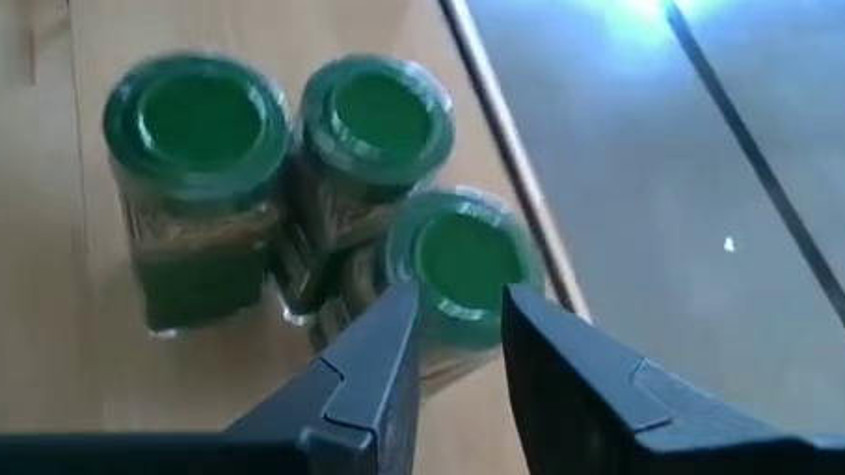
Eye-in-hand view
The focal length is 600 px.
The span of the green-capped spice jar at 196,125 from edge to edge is 40 millimetres.
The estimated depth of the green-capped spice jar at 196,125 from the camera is 149 millimetres.
